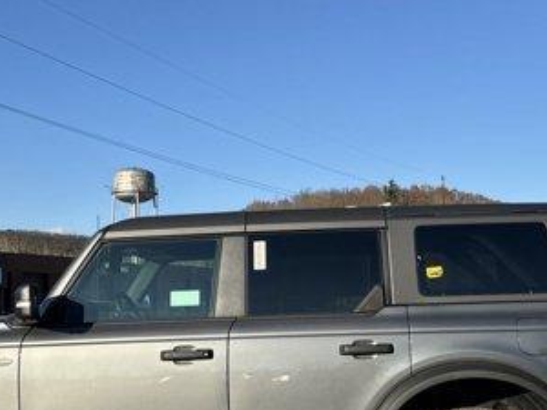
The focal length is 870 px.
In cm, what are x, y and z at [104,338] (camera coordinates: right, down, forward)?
(-97, 76, 493)

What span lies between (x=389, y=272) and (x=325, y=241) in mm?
431

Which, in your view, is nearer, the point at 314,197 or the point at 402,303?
the point at 402,303

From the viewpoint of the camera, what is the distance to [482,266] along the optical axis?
16.5 feet

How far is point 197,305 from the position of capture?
16.7 feet

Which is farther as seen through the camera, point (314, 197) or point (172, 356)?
point (314, 197)

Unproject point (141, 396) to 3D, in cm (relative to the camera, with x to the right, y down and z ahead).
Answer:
(-74, 108, 481)

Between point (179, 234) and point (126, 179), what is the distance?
5222 centimetres

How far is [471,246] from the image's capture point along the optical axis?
5.10 metres

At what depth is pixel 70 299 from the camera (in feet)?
16.8

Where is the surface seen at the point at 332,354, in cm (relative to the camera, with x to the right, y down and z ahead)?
(33, 83, 477)

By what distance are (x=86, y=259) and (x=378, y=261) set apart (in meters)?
1.74

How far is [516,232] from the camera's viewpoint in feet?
16.6

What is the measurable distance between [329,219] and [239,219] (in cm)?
54

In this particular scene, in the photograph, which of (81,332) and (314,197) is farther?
(314,197)

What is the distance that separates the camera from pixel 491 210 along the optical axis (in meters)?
5.18

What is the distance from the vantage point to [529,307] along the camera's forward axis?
15.9ft

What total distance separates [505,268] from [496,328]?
1.42ft

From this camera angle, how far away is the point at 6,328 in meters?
5.08

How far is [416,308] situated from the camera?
4893 millimetres

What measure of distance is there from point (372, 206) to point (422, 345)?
0.96 metres
